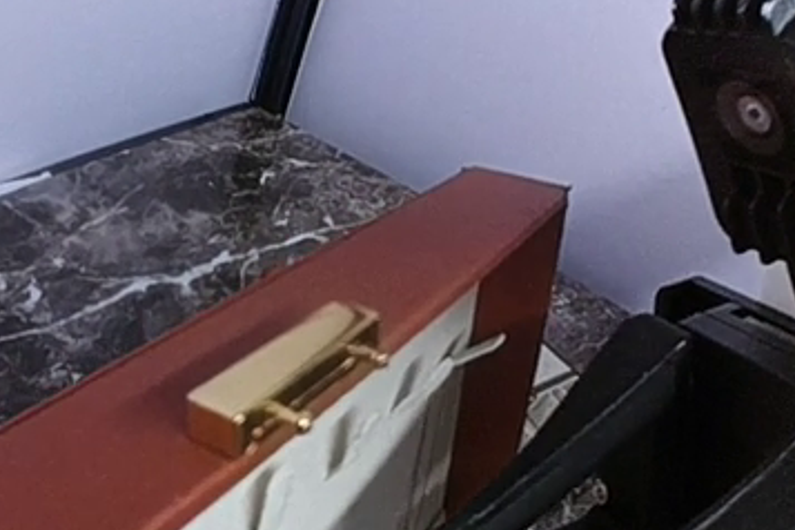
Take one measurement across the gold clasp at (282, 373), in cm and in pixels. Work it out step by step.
Actual span ~ 1.2 cm
Edge pixels: (265, 346), (313, 422)
Span in pixels = sqrt((313 - 265)**2 + (422 - 346)**2) = 90 px
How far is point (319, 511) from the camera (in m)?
0.15
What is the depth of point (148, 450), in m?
0.09
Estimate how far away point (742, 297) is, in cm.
16.7
